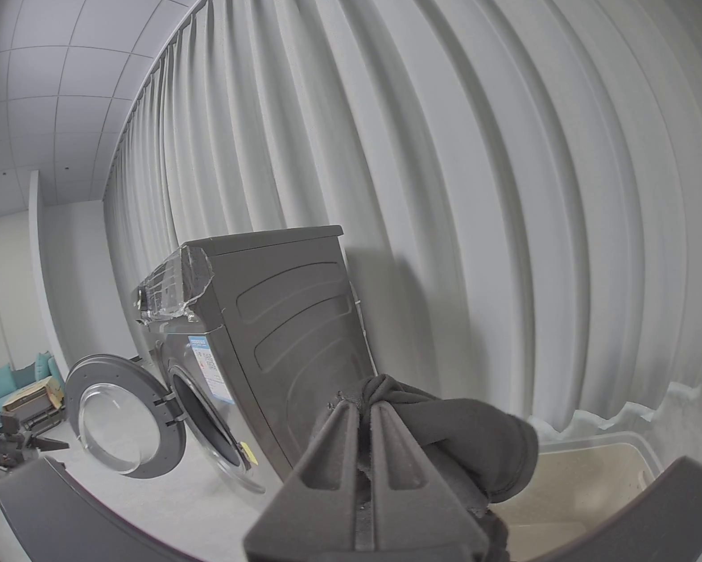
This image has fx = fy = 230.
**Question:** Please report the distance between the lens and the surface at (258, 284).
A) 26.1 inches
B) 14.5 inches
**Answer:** B

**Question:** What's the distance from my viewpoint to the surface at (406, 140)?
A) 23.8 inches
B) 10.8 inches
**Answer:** A

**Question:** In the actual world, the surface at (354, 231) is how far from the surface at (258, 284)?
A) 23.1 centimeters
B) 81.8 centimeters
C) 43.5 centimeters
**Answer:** C

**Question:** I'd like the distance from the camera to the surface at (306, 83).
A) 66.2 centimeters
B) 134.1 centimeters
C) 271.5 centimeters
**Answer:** A

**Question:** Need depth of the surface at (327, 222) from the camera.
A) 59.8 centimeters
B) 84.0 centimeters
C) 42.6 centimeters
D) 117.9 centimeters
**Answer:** B

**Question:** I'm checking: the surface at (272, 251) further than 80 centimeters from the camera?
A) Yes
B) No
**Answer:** B

